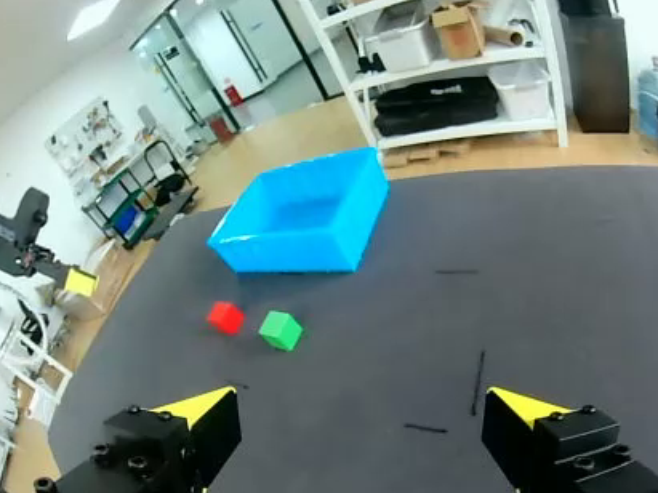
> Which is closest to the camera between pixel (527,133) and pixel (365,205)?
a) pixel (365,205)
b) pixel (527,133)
a
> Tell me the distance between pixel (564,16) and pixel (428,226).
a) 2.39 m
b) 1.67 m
b
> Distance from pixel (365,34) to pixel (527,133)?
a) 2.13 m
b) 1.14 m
b
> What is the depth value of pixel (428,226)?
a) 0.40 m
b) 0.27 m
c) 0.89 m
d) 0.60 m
a
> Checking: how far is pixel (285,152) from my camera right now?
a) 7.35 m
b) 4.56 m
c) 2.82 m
c
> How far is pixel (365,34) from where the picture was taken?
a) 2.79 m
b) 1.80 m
b
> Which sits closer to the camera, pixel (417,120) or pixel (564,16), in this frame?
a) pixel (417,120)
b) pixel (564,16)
b
